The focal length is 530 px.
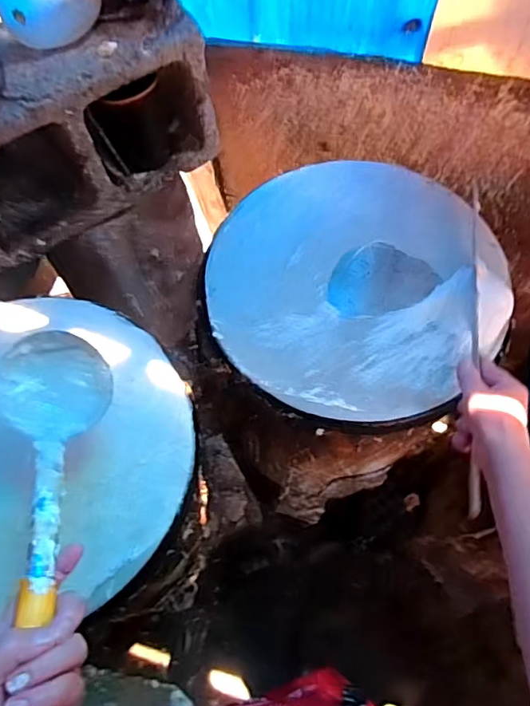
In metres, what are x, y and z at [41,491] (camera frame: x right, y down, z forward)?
(-0.178, 0.111, 0.419)

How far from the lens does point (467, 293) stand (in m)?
0.65

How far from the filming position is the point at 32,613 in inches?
13.92

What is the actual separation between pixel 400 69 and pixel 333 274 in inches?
14.56

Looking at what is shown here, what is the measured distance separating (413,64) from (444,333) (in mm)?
429

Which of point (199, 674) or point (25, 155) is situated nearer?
point (25, 155)

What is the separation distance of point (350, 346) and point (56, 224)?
45.7 cm

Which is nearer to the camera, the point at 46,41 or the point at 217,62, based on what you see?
the point at 46,41

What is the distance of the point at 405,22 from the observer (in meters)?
0.77

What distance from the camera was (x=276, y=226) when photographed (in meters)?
0.70

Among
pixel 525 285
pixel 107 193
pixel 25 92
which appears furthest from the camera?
pixel 525 285

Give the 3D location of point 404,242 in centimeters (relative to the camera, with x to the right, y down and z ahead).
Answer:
(17.8, -13.9, 67.8)

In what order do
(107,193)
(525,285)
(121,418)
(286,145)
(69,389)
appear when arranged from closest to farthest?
(69,389)
(121,418)
(107,193)
(286,145)
(525,285)

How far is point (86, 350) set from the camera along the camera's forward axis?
0.50 meters

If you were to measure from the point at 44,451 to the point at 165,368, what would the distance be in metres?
0.19

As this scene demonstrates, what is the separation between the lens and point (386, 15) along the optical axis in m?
0.76

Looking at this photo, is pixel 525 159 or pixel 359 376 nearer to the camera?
pixel 359 376

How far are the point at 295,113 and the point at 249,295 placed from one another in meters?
0.45

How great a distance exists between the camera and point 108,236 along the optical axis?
2.635ft

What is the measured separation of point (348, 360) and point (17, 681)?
436 millimetres

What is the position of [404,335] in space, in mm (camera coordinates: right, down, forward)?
(167, -20, 631)

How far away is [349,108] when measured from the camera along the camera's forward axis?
0.88 m

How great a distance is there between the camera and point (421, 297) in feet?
2.13
